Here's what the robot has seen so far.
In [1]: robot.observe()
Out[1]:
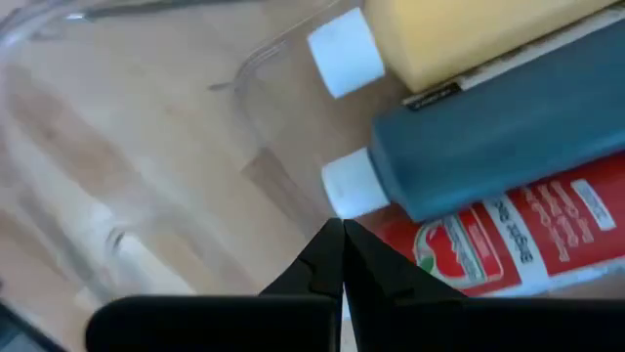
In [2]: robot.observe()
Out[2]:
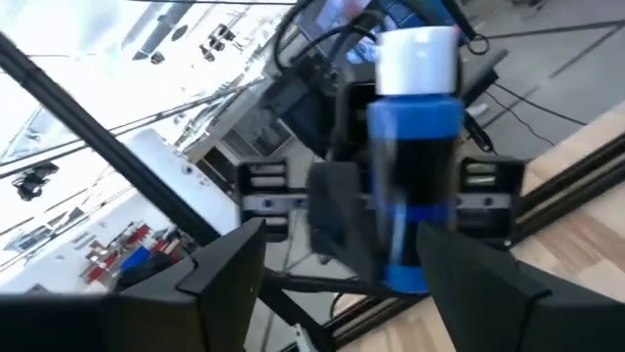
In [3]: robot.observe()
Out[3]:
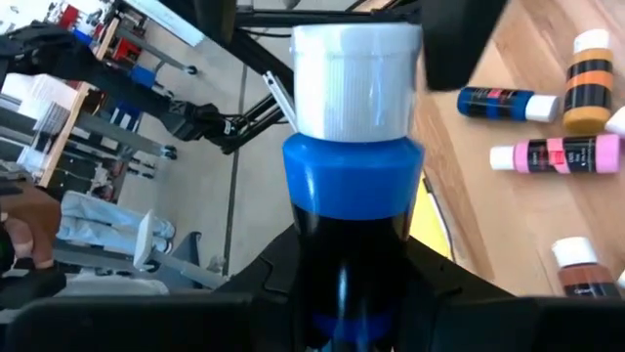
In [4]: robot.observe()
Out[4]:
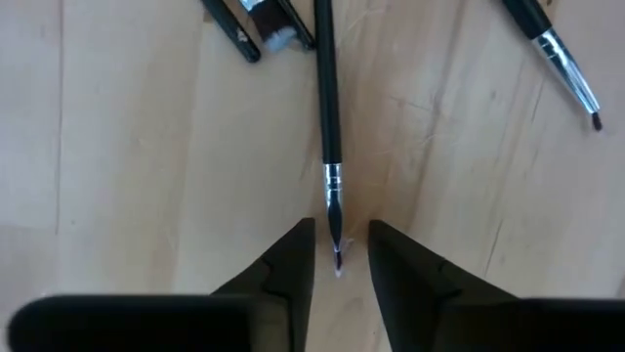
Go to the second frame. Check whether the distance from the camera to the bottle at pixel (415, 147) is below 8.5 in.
Yes

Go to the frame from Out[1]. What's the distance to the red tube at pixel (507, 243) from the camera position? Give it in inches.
About 4.6 in

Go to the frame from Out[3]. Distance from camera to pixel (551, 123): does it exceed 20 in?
No

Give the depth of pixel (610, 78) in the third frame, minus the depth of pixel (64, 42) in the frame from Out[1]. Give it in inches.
5.0 in

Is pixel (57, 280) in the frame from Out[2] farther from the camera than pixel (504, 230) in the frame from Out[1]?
Yes

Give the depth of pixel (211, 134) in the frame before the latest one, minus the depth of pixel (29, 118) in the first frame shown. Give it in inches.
22.1 in

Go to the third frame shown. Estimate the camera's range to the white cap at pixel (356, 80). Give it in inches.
About 2.4 in

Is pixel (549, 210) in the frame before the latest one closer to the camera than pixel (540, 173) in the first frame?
No

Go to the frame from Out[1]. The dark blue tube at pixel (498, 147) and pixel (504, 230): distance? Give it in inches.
About 1.3 in

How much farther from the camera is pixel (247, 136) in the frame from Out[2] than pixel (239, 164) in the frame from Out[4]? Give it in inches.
176.7 in

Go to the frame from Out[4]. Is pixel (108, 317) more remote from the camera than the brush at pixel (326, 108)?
No

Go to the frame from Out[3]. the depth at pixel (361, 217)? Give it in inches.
About 2.7 in

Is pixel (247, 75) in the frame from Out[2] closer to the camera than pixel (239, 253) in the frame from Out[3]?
No

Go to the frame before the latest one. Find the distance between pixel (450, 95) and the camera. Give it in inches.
About 16.9 in

